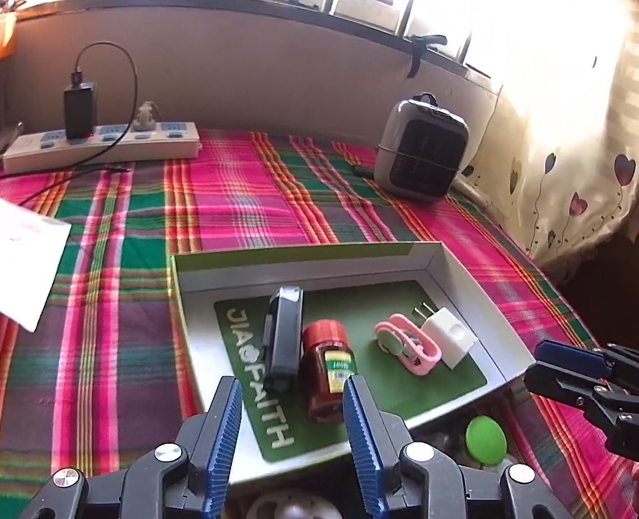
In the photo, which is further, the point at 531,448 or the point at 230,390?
the point at 531,448

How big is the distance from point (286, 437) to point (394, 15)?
0.669 meters

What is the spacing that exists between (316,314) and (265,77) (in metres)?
0.446

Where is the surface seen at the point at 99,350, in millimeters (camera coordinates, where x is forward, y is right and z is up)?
(178, -135, -54)

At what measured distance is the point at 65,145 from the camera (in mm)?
320

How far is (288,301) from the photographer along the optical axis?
21.6 centimetres

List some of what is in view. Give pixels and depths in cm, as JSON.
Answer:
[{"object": "pink plastic clip", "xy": [410, 344], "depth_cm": 23.1}, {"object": "plaid pink-and-green cloth", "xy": [110, 274], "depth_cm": 22.4}, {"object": "black rectangular bar", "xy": [285, 330], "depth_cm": 19.8}, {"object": "green round disc", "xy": [486, 438], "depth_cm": 17.2}, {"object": "white plug adapter", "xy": [449, 336], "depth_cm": 24.4}, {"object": "green floor", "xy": [362, 315], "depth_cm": 26.5}]

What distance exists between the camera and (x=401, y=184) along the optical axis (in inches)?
18.03

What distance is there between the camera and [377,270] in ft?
1.010

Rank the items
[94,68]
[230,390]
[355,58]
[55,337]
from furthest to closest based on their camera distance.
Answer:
[355,58]
[94,68]
[55,337]
[230,390]

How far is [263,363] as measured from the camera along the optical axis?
20.7 centimetres

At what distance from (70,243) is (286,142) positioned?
1.221ft

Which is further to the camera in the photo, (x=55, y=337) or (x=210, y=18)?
(x=210, y=18)

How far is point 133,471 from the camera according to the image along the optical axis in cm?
6.0

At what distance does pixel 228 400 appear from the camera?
0.099 metres

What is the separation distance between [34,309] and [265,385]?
15.7 cm

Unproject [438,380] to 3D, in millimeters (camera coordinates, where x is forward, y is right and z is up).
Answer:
(235, 89, -86)

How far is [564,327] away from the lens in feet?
1.161
